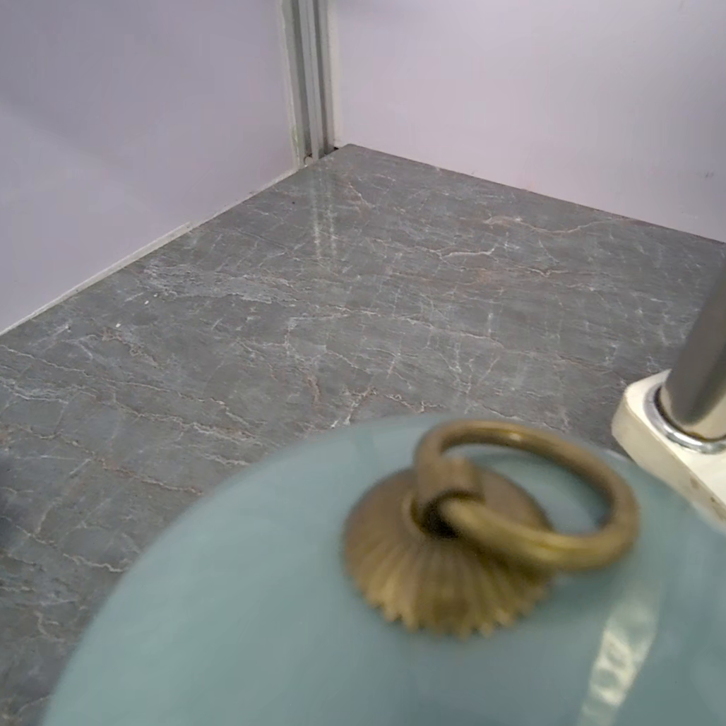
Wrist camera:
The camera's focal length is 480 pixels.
From the tips of the fingers, how far is it to the olive green tea canister? Give it in inches. Number only. -> 1.7
